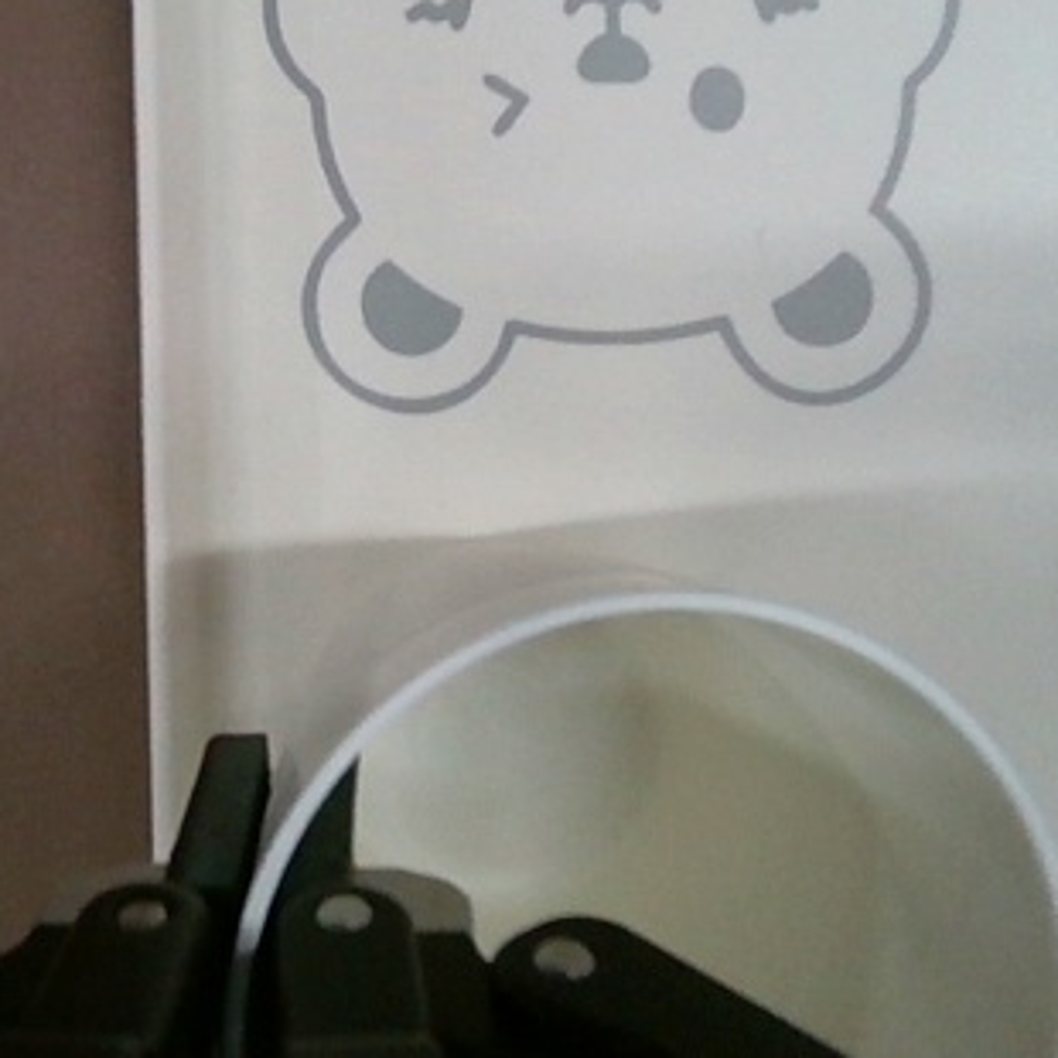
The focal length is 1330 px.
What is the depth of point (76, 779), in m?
0.20
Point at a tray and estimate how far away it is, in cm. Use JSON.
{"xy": [800, 141], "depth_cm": 19.8}
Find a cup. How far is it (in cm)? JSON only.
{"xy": [694, 766], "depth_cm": 19.5}
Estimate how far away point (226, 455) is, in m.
0.20
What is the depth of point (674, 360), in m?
0.20
